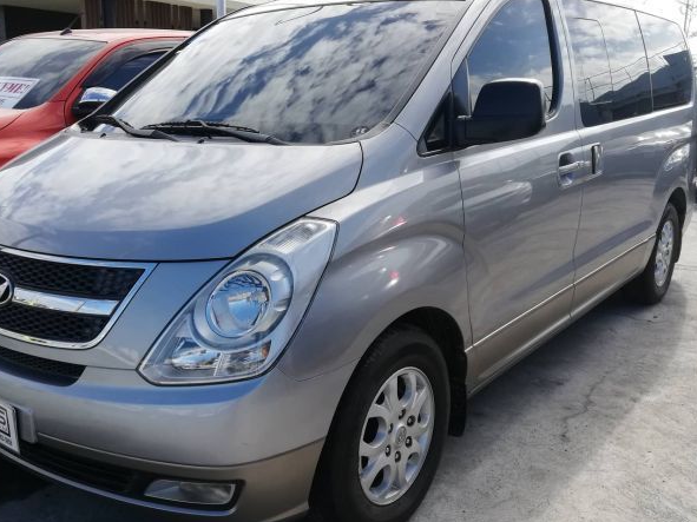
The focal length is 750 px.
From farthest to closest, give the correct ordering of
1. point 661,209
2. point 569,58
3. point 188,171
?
point 661,209 → point 569,58 → point 188,171

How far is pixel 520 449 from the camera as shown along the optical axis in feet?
10.1

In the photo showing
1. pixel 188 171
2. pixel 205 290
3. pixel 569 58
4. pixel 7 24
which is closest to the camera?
pixel 205 290

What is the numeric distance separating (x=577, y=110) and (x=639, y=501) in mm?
1680

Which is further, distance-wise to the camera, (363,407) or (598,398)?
(598,398)

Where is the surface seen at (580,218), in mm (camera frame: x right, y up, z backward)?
(1047, 192, -3418)

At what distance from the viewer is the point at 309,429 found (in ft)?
6.49

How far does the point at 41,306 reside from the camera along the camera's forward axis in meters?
2.05

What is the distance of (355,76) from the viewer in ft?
8.73

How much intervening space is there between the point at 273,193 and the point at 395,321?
1.78 ft

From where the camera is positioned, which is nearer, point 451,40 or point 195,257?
point 195,257

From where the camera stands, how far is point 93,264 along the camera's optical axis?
200 centimetres

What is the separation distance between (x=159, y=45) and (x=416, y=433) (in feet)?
12.6

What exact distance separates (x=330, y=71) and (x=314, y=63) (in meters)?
0.10

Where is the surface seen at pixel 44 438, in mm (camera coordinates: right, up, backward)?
(-830, -486, -2020)

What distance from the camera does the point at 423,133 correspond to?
2.46 m

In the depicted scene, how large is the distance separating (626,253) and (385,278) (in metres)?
2.45

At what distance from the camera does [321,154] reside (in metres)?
2.29

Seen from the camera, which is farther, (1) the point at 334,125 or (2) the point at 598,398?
(2) the point at 598,398

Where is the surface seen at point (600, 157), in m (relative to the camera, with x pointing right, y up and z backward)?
(1.18, 0.49, -3.56)

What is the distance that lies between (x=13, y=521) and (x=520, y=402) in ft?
7.22

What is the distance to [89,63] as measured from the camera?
4.75 meters

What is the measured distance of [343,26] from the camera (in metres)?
2.93
